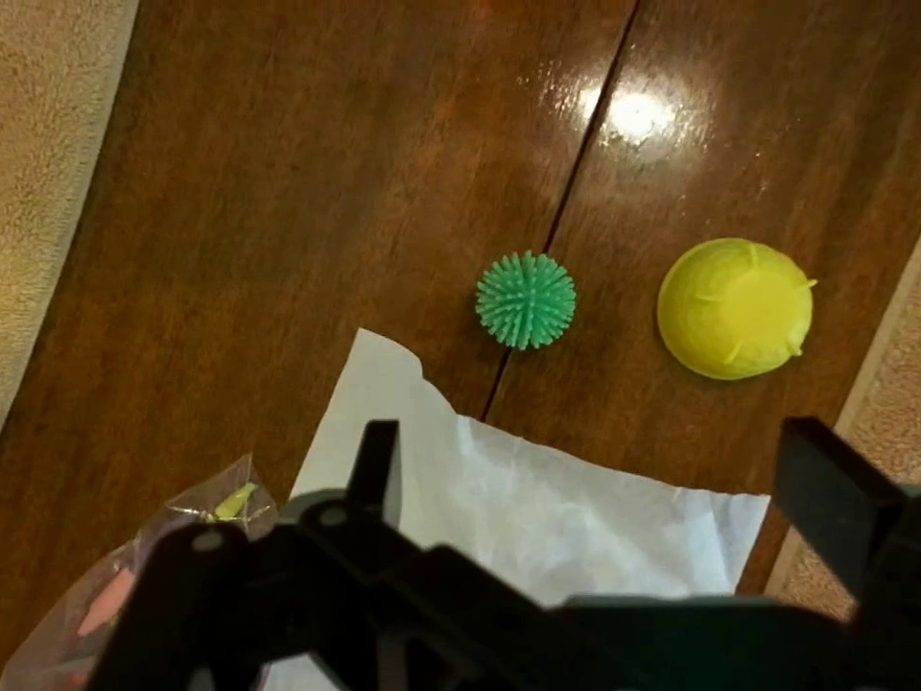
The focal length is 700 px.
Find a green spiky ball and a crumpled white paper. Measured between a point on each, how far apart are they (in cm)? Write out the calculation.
Green spiky ball: pixel (526, 301), depth ≈ 26.2 cm
Crumpled white paper: pixel (553, 509), depth ≈ 26.9 cm
Gap across the image ≈ 7.9 cm
Depth gap = 26.9 - 26.2 = 0.7 cm
Total distance = sqrt(gap across the image^2 + depth gap^2) = sqrt(7.9^2 + 0.7^2) = 7.9 cm
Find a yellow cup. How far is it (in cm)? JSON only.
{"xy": [736, 309], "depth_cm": 25.7}
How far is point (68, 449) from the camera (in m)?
0.302
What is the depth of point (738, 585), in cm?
29.8
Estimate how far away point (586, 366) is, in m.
0.295
